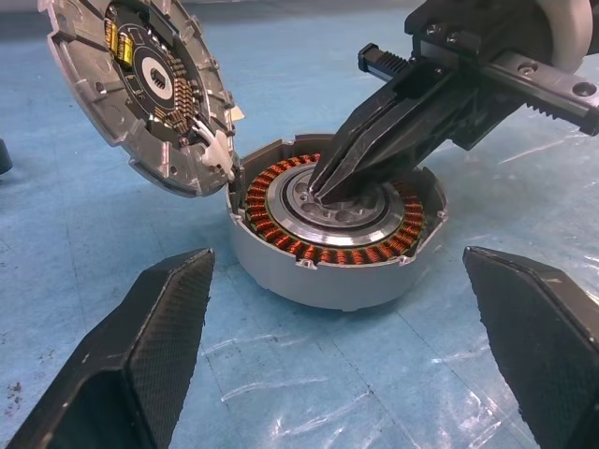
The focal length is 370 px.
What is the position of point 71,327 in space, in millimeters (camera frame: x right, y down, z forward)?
(-92, 39, 145)

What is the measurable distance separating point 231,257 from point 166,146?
0.067m

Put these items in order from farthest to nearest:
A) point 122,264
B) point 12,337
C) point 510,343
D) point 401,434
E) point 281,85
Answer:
point 281,85, point 122,264, point 12,337, point 401,434, point 510,343

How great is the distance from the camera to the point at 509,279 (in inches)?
3.25

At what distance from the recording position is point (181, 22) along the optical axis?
159 mm

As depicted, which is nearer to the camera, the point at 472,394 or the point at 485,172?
the point at 472,394

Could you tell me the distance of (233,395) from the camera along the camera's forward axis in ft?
0.415

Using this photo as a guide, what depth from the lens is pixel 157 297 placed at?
0.234 feet

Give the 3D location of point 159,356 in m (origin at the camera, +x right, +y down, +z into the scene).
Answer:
(-0.027, 0.024, 0.069)

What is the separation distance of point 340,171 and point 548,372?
0.333 ft

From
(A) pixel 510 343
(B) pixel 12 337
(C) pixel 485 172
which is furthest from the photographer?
(C) pixel 485 172

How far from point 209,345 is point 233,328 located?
1.1 cm

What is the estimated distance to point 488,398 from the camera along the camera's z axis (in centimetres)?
13.0

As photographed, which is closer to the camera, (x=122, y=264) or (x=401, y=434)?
(x=401, y=434)

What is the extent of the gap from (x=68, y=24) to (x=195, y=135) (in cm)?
6.0

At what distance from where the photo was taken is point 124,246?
0.581ft

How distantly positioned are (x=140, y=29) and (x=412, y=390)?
0.551 feet

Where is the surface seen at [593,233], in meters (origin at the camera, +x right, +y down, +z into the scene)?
(0.169, 0.002, 0.208)

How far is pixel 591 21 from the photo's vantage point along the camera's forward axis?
0.143 m

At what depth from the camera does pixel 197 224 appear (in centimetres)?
19.1

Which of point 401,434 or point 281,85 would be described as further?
point 281,85

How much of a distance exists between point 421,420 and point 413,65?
142 millimetres

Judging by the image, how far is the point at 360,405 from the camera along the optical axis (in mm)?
126
